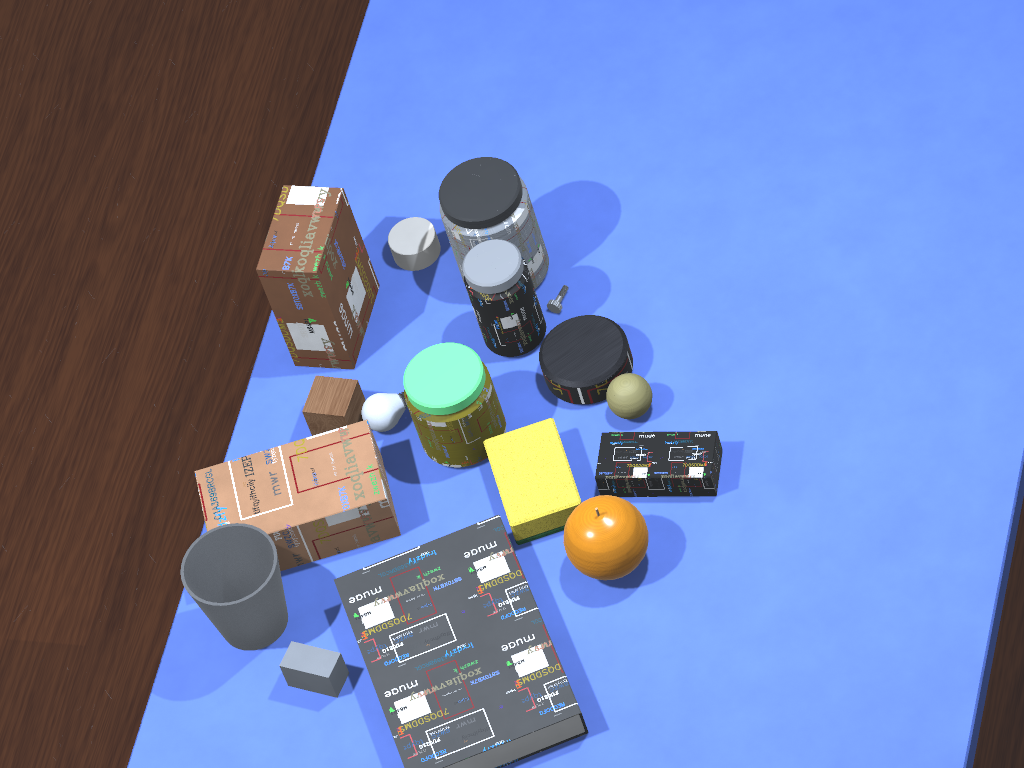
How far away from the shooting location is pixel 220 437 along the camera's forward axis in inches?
198.97

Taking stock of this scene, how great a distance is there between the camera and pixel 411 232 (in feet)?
13.670

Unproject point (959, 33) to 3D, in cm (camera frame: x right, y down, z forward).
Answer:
(43.7, -34.2, 421.0)

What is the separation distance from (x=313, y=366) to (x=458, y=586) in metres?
0.337

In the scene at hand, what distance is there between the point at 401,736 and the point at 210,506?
12.39 inches

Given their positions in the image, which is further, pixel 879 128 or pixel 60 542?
pixel 60 542

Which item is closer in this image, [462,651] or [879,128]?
[462,651]

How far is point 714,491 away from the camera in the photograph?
3928mm

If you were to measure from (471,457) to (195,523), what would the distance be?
1.045 metres

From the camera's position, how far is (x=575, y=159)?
4214 millimetres

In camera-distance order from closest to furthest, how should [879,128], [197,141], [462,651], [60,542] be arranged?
[462,651] → [879,128] → [60,542] → [197,141]

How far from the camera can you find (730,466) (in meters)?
3.952

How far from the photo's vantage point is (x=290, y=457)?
3986mm

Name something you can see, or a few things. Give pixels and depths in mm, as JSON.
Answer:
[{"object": "jar", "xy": [452, 404], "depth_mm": 3939}, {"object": "bolt", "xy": [555, 303], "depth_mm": 4092}]

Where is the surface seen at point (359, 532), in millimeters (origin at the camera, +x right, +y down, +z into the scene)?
(-140, 137, 3965)

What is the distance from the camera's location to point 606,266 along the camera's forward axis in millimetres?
4125

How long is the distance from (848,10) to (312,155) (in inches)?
46.75

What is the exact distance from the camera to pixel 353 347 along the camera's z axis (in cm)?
410.5
